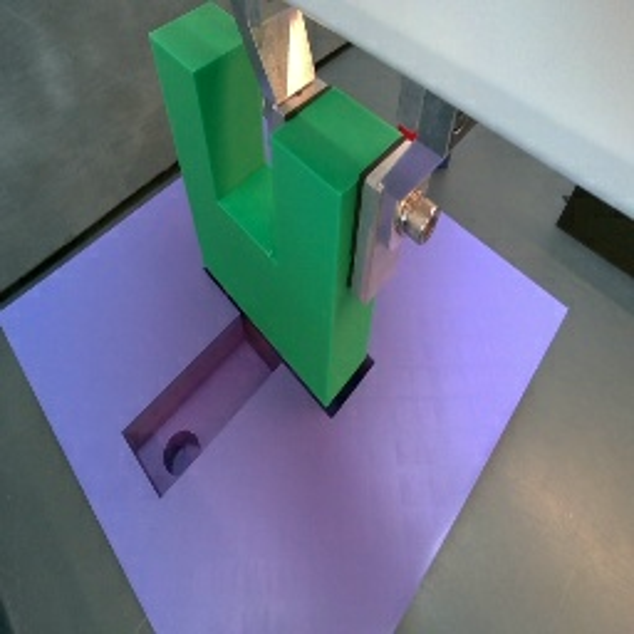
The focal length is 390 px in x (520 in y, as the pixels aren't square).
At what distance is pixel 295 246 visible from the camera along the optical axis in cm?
13.8

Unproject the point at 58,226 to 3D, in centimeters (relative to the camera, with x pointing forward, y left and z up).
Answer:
(30.4, 19.9, 5.5)

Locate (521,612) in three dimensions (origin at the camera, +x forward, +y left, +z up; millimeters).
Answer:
(198, -109, -113)

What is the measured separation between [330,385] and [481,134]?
0.305m

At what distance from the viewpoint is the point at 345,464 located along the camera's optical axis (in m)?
0.179

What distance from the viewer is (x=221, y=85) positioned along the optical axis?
148mm

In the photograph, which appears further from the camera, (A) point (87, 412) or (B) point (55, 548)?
(B) point (55, 548)

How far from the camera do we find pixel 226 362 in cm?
22.7

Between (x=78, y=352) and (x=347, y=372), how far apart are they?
0.144 metres

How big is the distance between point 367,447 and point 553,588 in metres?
0.120

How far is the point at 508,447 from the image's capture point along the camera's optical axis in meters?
0.237

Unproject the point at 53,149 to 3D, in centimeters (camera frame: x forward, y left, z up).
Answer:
(29.8, 19.9, 9.9)

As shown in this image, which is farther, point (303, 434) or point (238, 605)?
point (303, 434)

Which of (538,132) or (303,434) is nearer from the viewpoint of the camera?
(538,132)

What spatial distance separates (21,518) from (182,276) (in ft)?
0.451

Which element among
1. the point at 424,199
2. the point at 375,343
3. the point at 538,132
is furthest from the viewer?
the point at 375,343

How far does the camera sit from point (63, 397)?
0.194 metres

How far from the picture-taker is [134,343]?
0.684 ft

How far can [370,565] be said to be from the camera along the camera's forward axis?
6.27 inches

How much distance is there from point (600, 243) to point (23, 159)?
0.447 m

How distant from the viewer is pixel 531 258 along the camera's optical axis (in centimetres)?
30.7

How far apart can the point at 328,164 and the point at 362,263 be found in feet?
0.086

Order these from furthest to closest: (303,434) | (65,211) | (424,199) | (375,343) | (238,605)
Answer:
(65,211) > (375,343) > (303,434) > (238,605) > (424,199)
